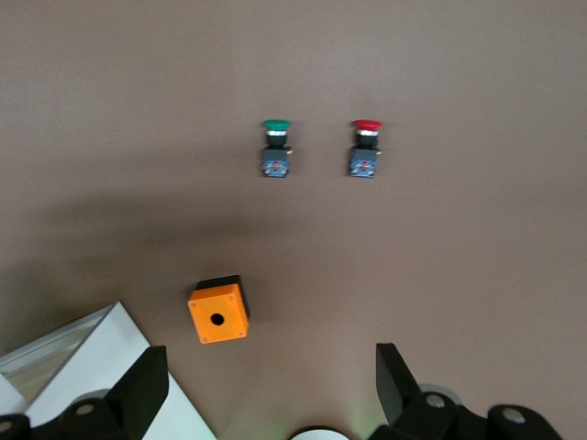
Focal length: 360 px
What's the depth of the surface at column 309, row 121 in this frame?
50.7 cm
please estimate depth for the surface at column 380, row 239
56.4 cm
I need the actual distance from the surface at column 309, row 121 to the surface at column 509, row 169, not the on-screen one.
30.8 cm
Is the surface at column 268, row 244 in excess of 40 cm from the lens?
yes
